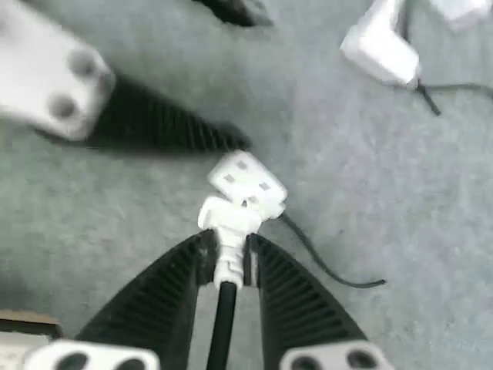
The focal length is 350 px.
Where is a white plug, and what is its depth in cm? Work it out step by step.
Pixel: (372, 45)
Edges: (342, 43), (407, 43)
Size in the image = 407 - 342 = 65 px
True size ≈ 4.4 cm
Depth = focal length · true size / size in the image = 350 · 4.4 / 65 = 23.7 cm
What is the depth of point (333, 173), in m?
0.269
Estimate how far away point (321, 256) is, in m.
0.276
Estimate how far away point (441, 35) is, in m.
0.279
